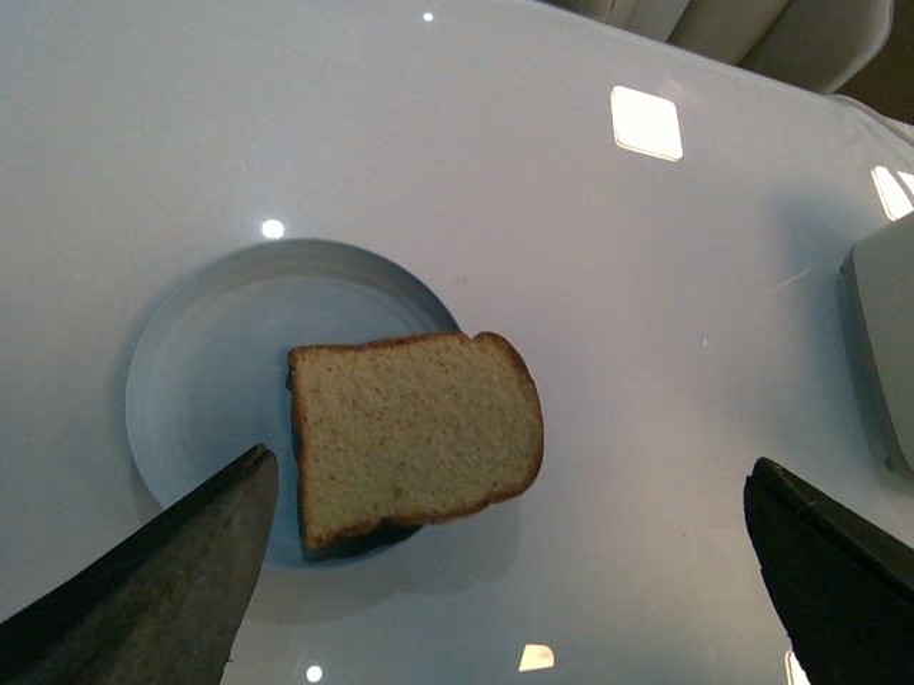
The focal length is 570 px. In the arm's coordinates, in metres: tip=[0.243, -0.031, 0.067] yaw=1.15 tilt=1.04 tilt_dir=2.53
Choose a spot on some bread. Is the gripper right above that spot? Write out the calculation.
Bread: pixel (420, 427)
Spot straight below the gripper: (326, 586)
Offset right in the image ≈ 0.038 m
Offset up in the image ≈ 0.081 m
Image right, in the arm's axes = (cos(yaw), sin(yaw)) = (cos(1.15), sin(1.15)) = (0.408, 0.913)
Image up, in the arm's axes = (-sin(yaw), cos(yaw)) = (-0.913, 0.408)
Move = offset right × image right + offset up × image up = 0.038 × (0.408, 0.913) + 0.081 × (-0.913, 0.408) = (-0.058, 0.068) m
New position = tip + move = (0.243, -0.031) + (-0.058, 0.068) = (0.185, 0.037) m
Length of the move = √((-0.058)² + 0.068²) = 0.089 m
Lined up (within 0.02 m)? 0.089 ≥ 0.02, so no
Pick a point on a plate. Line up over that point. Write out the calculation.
Plate: pixel (207, 393)
Spot straight below the gripper: (326, 586)
Offset right in the image ≈ -0.078 m
Offset up in the image ≈ 0.099 m
Image right, in the arm's axes = (cos(yaw), sin(yaw)) = (cos(1.15), sin(1.15)) = (0.408, 0.913)
Image up, in the arm's axes = (-sin(yaw), cos(yaw)) = (-0.913, 0.408)
Move = offset right × image right + offset up × image up = -0.078 × (0.408, 0.913) + 0.099 × (-0.913, 0.408) = (-0.122, -0.031) m
New position = tip + move = (0.243, -0.031) + (-0.122, -0.031) = (0.121, -0.062) m
Length of the move = √((-0.122)² + (-0.031)²) = 0.126 m
Already lined up (within 0.02 m)? 0.126 ≥ 0.02, so no
